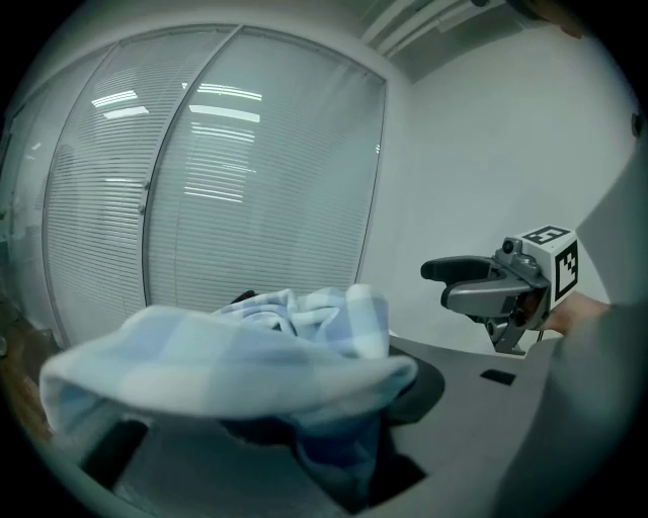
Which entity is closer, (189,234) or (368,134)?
(189,234)

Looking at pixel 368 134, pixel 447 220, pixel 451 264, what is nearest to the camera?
pixel 451 264

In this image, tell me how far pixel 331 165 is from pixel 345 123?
0.28 metres

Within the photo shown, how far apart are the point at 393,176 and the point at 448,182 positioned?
12.25 inches

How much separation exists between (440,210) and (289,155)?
780mm

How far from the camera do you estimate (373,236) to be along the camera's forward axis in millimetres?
862

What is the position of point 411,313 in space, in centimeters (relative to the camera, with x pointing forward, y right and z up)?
(69.8, 44.5, -28.6)

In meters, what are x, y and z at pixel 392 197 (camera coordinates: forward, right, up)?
(0.810, 0.391, 0.348)

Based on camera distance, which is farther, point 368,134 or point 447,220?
point 368,134

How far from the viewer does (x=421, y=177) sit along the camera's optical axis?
27.41 inches

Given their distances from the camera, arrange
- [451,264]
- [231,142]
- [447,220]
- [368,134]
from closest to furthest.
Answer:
[451,264], [231,142], [447,220], [368,134]

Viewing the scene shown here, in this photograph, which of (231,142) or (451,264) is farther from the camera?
(231,142)

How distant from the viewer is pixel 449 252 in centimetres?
60.9

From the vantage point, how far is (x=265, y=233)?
25.23 inches

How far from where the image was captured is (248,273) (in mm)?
645

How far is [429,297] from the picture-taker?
2.172 ft

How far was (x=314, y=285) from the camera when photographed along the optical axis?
2.581ft

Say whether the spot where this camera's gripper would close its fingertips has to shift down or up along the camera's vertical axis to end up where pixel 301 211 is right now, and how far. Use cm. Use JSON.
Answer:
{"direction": "up", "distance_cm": 26.4}

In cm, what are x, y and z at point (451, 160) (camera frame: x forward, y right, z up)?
(59.6, 67.8, 52.4)

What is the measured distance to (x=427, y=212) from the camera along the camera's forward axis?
0.68 meters

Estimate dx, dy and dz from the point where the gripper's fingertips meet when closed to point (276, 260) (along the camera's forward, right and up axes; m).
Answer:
(0.576, -0.229, 0.040)

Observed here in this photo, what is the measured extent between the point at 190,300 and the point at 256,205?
1.745 ft

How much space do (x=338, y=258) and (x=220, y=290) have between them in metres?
0.60

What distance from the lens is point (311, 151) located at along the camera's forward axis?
63.9cm

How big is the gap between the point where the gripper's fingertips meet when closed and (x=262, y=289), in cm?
65.8

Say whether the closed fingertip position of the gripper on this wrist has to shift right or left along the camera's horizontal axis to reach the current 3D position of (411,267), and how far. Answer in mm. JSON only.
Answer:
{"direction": "right", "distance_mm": 443}

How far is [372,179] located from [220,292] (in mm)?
981
